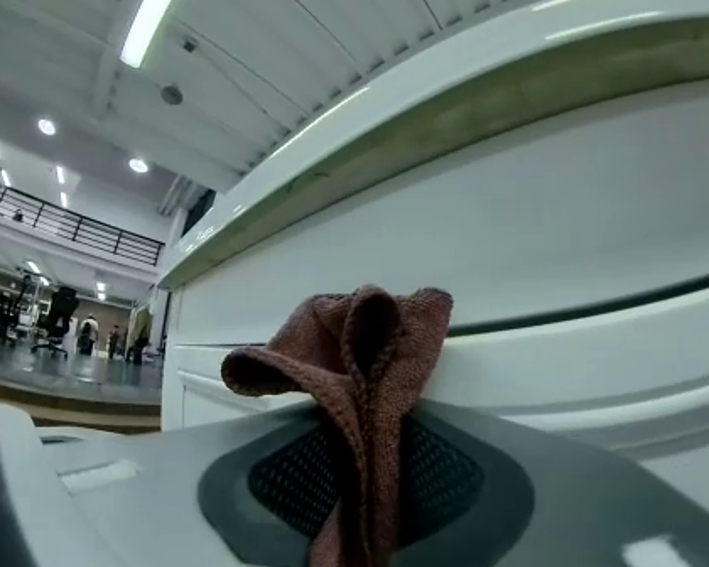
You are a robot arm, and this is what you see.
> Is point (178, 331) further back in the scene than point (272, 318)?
Yep.
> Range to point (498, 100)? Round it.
9 cm.
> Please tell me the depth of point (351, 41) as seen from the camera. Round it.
151 cm.
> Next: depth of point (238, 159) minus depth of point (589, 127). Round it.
275 cm.
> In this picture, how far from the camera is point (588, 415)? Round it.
6 cm.
